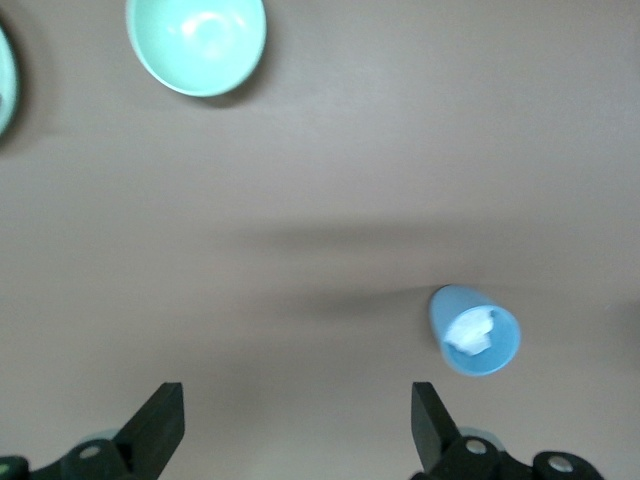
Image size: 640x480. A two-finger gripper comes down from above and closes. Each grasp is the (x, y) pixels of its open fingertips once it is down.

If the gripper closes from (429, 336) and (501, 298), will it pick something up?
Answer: Yes

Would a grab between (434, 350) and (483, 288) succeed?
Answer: Yes

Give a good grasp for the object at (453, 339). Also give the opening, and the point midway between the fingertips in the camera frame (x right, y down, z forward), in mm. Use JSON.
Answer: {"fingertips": [[432, 340], [493, 295]], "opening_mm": 90, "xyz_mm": [167, 88, 463]}

